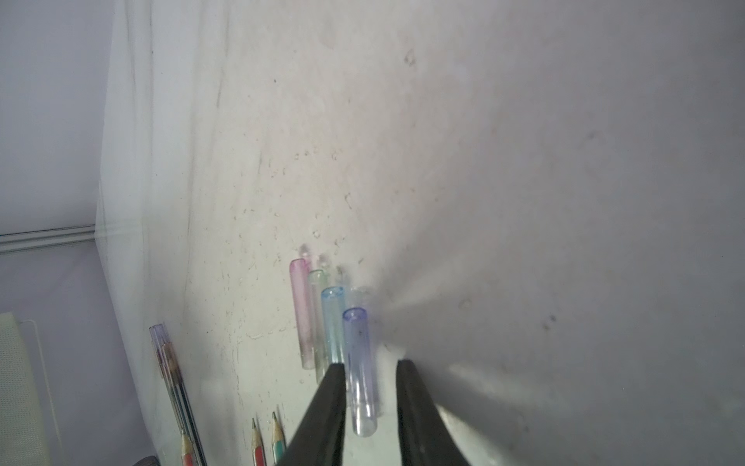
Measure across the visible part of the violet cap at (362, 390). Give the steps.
Physical size: about 5.3 cm
Opposite edges: (356, 307), (366, 437)
Size in the image = sqrt((366 - 356)^2 + (437 - 307)^2) = 130 px
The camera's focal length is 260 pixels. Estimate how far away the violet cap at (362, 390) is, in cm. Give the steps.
Depth = focal length * physical size / size in the image = 260 * 5.3 / 130 = 10.6 cm
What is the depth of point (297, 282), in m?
0.119
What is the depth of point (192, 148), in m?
0.189
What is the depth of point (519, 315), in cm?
7.1
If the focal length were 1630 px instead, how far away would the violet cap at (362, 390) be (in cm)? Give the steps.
Depth = focal length * physical size / size in the image = 1630 * 5.3 / 130 = 66.5 cm
